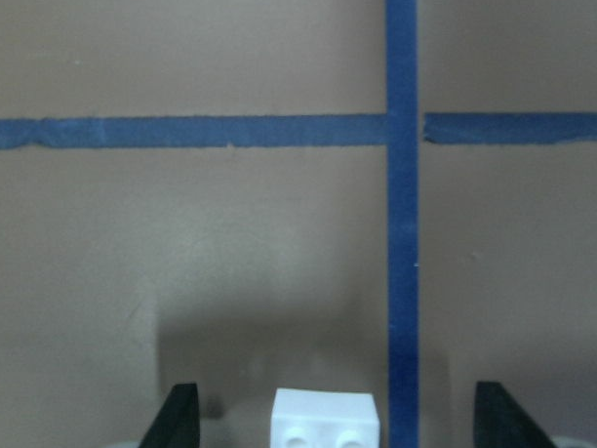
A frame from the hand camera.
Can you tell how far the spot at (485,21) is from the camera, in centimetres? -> 15.3 centimetres
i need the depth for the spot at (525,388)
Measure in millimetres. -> 157 millimetres
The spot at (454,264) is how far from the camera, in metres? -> 0.157 metres
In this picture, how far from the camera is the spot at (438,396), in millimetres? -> 159 millimetres
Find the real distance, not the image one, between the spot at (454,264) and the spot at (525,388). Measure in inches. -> 2.0 inches
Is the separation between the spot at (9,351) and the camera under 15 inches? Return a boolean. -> true
